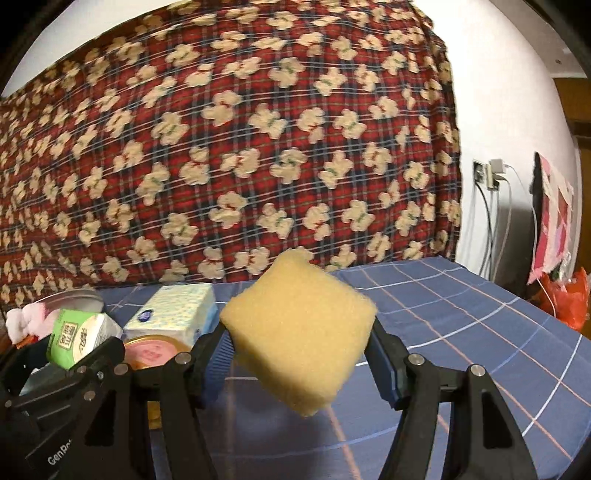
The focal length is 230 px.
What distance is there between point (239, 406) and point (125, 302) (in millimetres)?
357

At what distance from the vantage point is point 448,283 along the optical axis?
1.320ft

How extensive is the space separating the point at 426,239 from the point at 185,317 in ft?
1.95

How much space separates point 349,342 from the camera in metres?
0.09

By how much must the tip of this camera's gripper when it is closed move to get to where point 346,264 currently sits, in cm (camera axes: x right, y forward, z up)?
(11.3, 40.1, 1.4)

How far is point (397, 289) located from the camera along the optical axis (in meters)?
0.41

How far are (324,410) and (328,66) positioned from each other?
608 millimetres

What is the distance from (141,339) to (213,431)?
11.7cm

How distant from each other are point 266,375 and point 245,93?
0.46 metres

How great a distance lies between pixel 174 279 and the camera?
1.480 ft

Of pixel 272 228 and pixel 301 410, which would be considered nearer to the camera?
pixel 301 410

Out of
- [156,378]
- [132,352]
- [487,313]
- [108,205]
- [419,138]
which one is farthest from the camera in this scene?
[419,138]

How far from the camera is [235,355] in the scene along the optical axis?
0.11 m

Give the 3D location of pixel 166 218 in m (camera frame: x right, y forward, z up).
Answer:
(-0.266, 0.400, 0.073)

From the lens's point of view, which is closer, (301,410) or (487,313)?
(301,410)

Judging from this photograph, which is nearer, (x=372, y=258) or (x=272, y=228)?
(x=272, y=228)

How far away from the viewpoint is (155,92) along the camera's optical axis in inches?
12.38

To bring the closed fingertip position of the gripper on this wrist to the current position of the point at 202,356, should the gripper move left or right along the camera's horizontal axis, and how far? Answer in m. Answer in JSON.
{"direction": "left", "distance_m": 0.039}

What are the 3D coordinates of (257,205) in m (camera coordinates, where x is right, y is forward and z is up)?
(-0.081, 0.441, 0.099)

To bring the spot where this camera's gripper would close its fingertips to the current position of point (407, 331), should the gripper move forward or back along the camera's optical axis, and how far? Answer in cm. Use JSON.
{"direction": "forward", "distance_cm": 14.7}

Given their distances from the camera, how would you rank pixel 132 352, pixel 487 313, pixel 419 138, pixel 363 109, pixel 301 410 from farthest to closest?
pixel 419 138 → pixel 363 109 → pixel 487 313 → pixel 132 352 → pixel 301 410

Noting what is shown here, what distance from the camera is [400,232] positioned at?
0.53 metres

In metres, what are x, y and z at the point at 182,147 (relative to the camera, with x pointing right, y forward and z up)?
(-0.222, 0.361, 0.206)

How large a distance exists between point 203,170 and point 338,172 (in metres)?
0.28

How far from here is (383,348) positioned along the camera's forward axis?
0.08 m

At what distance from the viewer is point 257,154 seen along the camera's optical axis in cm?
41.0

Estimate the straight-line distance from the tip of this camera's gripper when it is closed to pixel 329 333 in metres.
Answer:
0.04
